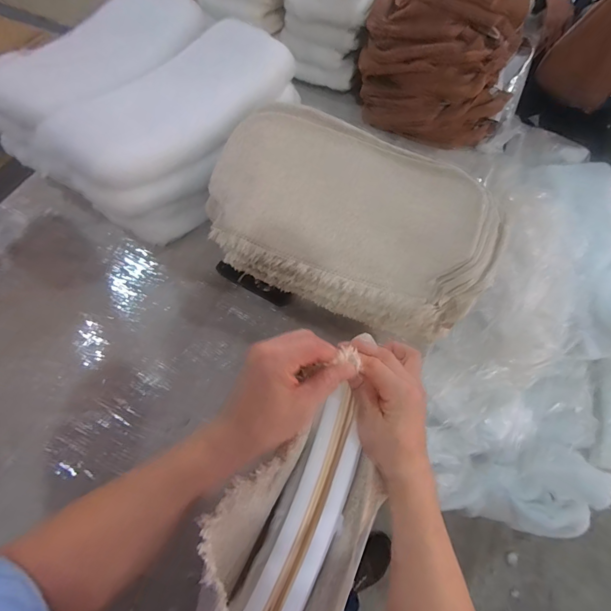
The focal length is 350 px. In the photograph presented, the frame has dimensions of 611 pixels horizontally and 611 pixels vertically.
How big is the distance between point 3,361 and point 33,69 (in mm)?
575

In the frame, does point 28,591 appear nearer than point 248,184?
Yes

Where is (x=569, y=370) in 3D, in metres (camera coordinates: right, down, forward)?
(0.633, 0.153, 0.784)

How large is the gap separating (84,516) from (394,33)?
89.4cm

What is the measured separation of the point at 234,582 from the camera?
0.373m

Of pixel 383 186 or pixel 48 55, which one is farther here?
pixel 48 55

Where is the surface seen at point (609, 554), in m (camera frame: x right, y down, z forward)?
(0.974, 0.792, 1.066)

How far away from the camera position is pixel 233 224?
57.9 centimetres

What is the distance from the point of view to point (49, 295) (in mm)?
750

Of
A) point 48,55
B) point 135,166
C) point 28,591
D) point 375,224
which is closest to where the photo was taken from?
point 28,591

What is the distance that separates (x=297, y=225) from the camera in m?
0.578

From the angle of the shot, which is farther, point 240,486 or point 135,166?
point 135,166

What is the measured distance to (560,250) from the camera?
63.8 cm

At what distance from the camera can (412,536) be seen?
33.9cm

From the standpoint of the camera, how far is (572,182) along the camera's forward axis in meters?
0.825

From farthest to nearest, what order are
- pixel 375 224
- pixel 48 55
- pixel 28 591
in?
1. pixel 48 55
2. pixel 375 224
3. pixel 28 591

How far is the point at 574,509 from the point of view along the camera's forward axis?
0.701m

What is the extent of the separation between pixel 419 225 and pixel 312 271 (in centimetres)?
19.3

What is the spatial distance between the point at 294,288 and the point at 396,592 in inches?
15.74

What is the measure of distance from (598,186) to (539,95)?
0.763 metres

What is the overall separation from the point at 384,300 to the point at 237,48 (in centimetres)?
58.9

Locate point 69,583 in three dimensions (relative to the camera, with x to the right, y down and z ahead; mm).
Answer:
(-189, 225, 316)

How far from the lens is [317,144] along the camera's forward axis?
624mm
